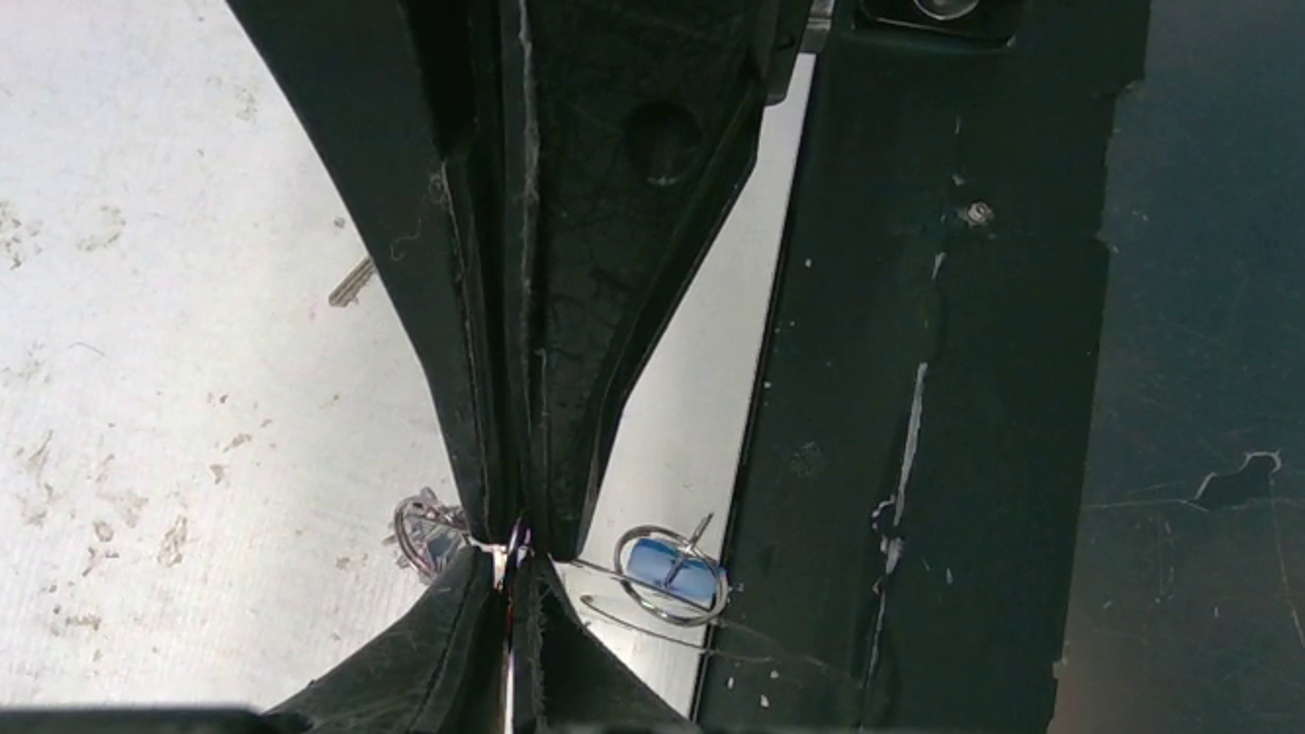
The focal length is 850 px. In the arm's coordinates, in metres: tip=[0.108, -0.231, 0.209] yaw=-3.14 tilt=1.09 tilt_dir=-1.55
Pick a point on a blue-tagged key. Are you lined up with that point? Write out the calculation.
Blue-tagged key: pixel (654, 556)
Where the gripper would land if lowered vertically: (552, 609)
Offset right in the picture: about 0.042 m
Offset up in the picture: about 0.022 m
Picture right, in the arm's axes = (cos(yaw), sin(yaw)) = (cos(-3.14), sin(-3.14)) = (-1.000, -0.002)
Picture up, in the arm's axes = (-sin(yaw), cos(yaw)) = (0.002, -1.000)
Move = offset right * picture right + offset up * picture up = 0.042 * (-1.000, -0.002) + 0.022 * (0.002, -1.000) = (-0.042, -0.022) m
Target = tip + move = (0.108, -0.231) + (-0.042, -0.022) = (0.066, -0.253) m
Length of the move = sqrt((-0.042)^2 + (-0.022)^2) = 0.047 m
Lined up (within 0.02 m)? 0.047 >= 0.02, so no
